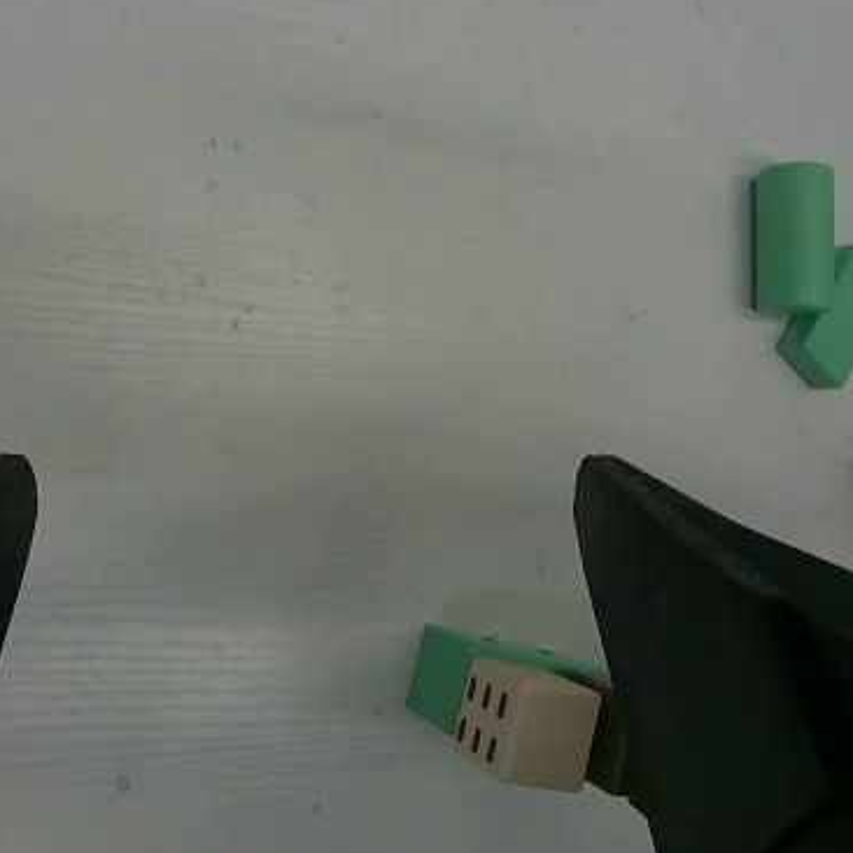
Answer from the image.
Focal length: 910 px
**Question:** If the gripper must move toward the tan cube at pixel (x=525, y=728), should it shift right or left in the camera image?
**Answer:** Right.

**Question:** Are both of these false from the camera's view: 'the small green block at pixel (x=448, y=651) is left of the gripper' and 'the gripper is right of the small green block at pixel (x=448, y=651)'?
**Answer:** Yes.

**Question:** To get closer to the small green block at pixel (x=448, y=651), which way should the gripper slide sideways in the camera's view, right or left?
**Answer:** Right.

